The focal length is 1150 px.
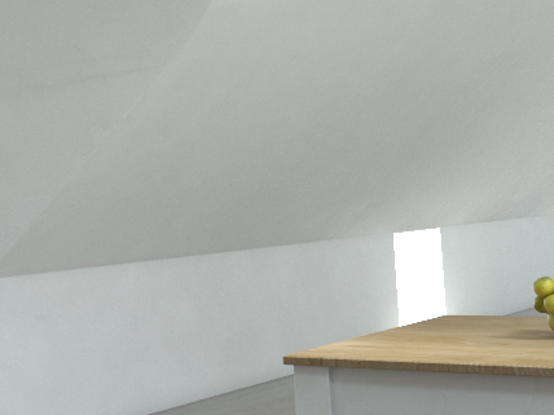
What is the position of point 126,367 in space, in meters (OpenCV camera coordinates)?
(-0.89, 0.94, 6.80)

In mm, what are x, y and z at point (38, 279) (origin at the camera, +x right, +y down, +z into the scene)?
(-1299, 393, 6237)

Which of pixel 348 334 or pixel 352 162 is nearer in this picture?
pixel 352 162

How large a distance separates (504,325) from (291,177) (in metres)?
3.61

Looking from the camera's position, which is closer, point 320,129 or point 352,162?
point 320,129

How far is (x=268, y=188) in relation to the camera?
7.13 meters

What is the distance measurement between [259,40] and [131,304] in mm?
2101

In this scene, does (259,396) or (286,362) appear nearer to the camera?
(286,362)

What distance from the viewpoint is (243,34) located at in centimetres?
534

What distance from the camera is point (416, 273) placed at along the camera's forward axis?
23.9 metres

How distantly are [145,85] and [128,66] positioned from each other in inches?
5.2

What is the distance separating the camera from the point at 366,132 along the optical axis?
731 cm

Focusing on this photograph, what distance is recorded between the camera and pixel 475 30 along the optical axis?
6.93m

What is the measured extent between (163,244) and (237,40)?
193cm

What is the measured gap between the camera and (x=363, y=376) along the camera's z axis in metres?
3.16

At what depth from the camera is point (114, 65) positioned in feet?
17.5

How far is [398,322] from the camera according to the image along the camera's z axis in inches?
375

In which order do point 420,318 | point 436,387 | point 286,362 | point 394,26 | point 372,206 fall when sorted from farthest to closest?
point 420,318 → point 372,206 → point 394,26 → point 286,362 → point 436,387

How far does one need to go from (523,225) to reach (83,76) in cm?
722

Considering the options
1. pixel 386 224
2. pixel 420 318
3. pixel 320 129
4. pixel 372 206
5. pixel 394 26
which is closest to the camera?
pixel 394 26

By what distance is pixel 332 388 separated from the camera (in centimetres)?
321

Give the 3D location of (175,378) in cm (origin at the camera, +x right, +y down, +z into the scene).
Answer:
(-63, 105, 717)

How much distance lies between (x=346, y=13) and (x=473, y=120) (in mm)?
2799
